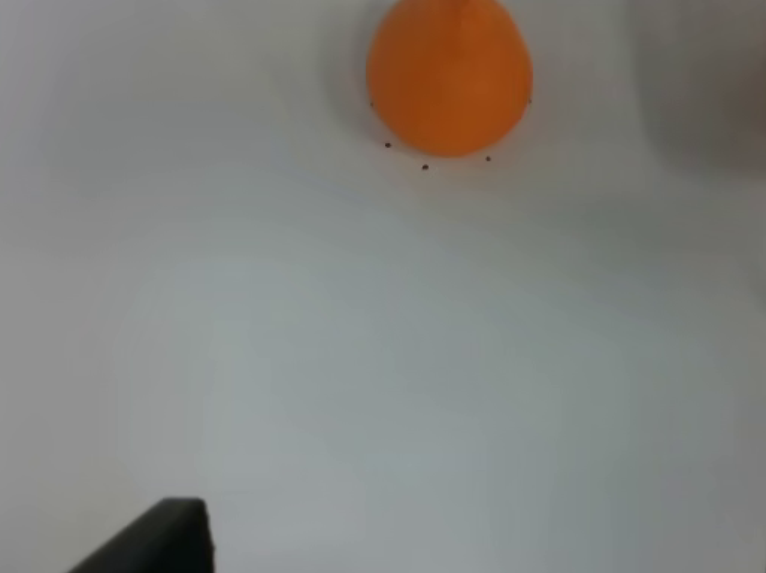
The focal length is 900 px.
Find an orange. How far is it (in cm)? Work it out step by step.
Pixel: (450, 58)
Edge pixels: (390, 11), (508, 130)
Size in pixels = sqrt((508 - 390)^2 + (130 - 11)^2) = 168 px
True size ≈ 8.0 cm
Depth = focal length * true size / size in pixels = 900 * 8.0 / 168 = 42.9 cm
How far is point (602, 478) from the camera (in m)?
0.424
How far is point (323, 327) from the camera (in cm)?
44.4
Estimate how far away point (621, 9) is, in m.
0.509
